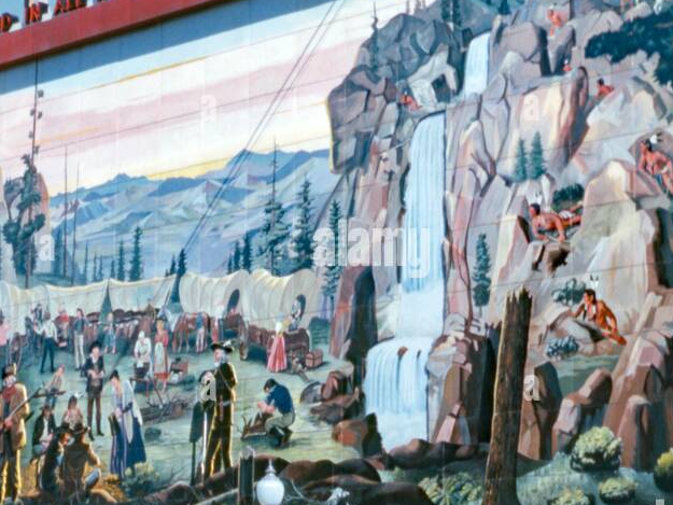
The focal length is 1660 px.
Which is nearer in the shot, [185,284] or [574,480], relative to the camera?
[574,480]

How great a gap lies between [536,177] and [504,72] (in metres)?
2.26

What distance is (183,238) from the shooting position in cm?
3782

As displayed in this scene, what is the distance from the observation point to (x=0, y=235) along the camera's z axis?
4272 cm

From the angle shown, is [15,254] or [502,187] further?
[15,254]

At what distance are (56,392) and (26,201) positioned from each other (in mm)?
5254

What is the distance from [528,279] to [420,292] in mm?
2669

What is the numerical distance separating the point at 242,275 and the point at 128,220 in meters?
4.47

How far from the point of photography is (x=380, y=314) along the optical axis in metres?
33.1

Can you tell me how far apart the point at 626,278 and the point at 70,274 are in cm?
1626

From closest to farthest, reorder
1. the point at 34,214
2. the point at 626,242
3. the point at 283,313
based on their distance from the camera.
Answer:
1. the point at 626,242
2. the point at 283,313
3. the point at 34,214

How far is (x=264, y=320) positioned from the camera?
35.4m

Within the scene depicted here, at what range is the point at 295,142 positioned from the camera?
1397 inches

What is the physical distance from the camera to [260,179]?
118 feet

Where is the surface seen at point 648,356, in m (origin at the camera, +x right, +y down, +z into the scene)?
(5.37, 1.80, 28.42)

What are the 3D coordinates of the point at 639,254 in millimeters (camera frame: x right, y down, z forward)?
(5297, 37, 28968)

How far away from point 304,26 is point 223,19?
110 inches

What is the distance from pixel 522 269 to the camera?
30640 mm

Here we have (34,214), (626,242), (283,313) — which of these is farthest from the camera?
(34,214)

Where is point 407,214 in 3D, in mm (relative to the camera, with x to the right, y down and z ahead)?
(1411, -747, 32949)

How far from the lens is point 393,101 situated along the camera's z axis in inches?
1325

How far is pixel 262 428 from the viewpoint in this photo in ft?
115

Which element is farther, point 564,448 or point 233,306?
point 233,306
